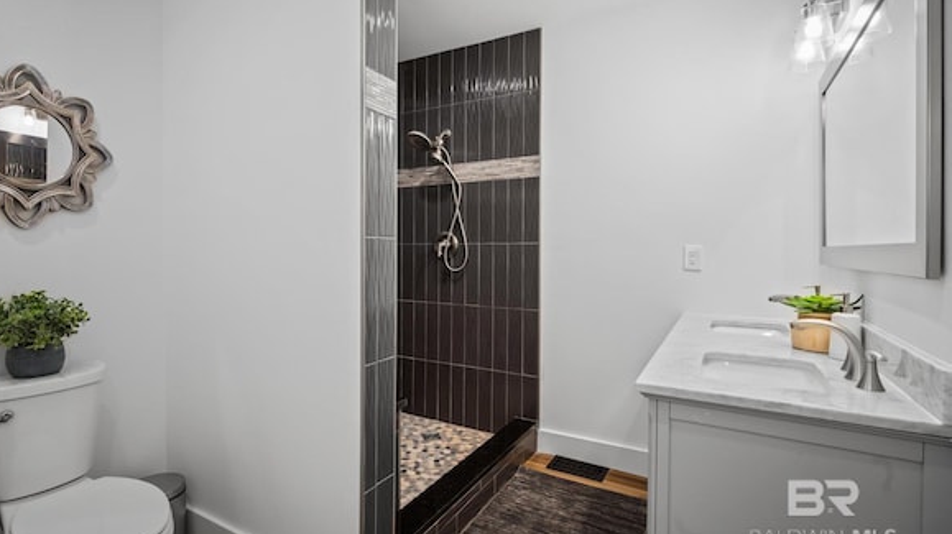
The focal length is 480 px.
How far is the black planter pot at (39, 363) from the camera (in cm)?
152.9
